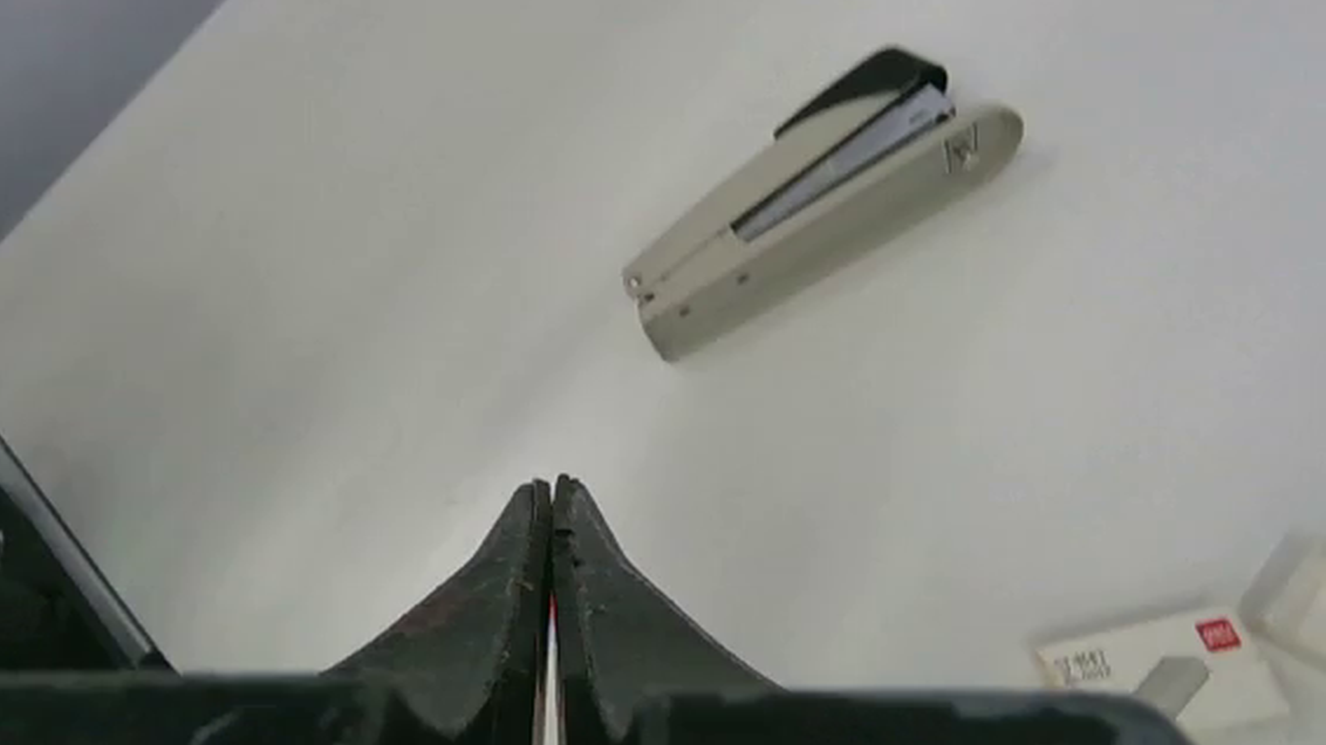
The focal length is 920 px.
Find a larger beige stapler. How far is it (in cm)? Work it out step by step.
Pixel: (882, 148)
Edges: (630, 297), (950, 105)
Apparent span = √((950 − 630)² + (297 − 105)²) = 373 px
Real span ≈ 13.7 cm
Depth = focal length × real span ÷ apparent span = 920 × 13.7 ÷ 373 = 33.8 cm
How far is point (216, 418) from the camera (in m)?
0.428
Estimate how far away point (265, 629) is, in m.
0.370
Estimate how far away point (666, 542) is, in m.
0.328
